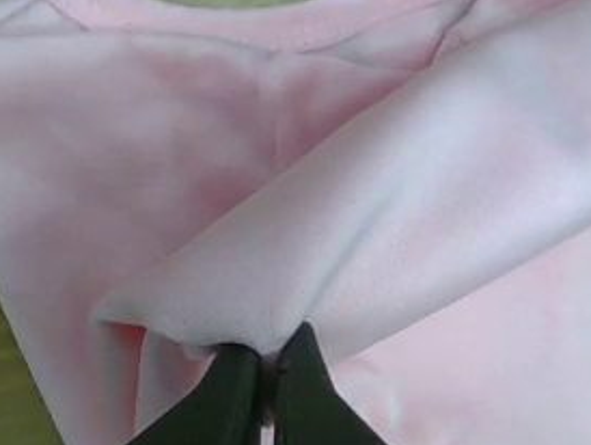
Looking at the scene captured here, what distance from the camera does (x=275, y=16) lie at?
0.22m

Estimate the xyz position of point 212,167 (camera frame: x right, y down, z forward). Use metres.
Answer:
(-0.020, -0.013, 0.208)

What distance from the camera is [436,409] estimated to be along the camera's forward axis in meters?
0.22

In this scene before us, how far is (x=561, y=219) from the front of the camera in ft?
0.60

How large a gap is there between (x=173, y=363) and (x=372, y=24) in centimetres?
11.4

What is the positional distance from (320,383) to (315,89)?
0.12m

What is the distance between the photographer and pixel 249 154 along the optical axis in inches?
8.33

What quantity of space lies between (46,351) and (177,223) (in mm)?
42

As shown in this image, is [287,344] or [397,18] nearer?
[287,344]

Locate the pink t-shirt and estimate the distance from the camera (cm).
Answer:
(520, 182), 17.8 cm

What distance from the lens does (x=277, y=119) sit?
0.705ft

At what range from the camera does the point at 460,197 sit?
0.554ft

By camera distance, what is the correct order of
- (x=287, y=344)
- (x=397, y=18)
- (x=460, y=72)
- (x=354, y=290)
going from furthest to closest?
1. (x=397, y=18)
2. (x=460, y=72)
3. (x=354, y=290)
4. (x=287, y=344)

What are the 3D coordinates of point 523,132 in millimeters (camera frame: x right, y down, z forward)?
(49, -19, 183)

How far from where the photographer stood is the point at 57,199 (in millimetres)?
196

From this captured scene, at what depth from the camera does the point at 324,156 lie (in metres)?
0.17

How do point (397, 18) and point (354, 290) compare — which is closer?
point (354, 290)

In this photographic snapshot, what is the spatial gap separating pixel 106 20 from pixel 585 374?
0.16m
